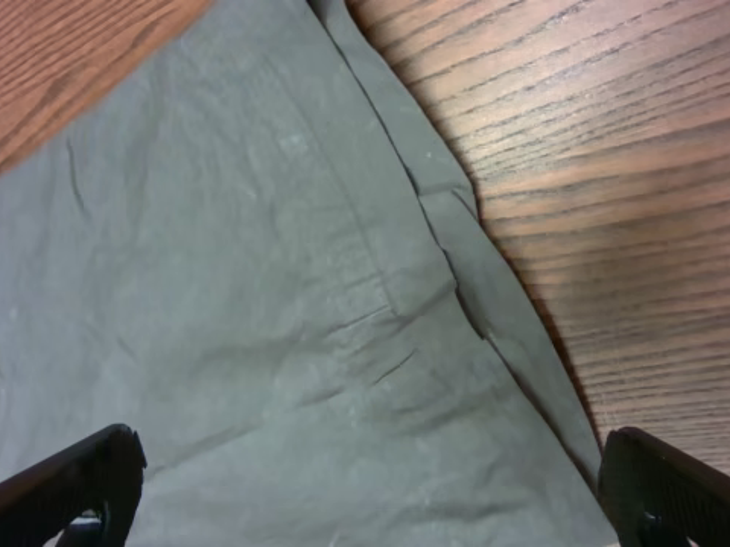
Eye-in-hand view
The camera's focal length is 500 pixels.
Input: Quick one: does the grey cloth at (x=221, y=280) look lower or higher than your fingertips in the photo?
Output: Higher.
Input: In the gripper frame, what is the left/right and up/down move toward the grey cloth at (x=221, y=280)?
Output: Left 8.3 cm, then down 4.5 cm.
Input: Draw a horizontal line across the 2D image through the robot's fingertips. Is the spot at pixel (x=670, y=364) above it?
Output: Yes.
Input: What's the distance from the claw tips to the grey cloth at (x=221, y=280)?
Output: 19.4 cm.
